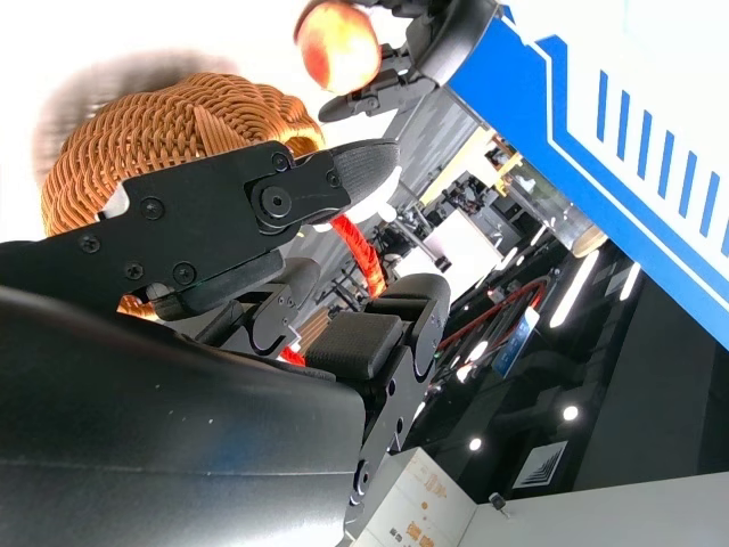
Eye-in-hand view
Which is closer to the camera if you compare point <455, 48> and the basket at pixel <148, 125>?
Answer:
basket at pixel <148, 125>
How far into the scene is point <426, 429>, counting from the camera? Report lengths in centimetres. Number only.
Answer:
451.4
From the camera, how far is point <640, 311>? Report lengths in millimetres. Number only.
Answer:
3602
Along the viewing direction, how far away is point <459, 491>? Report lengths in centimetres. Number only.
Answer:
317.6
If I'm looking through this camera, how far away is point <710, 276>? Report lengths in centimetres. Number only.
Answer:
109.7
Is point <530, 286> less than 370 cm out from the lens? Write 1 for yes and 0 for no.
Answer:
0
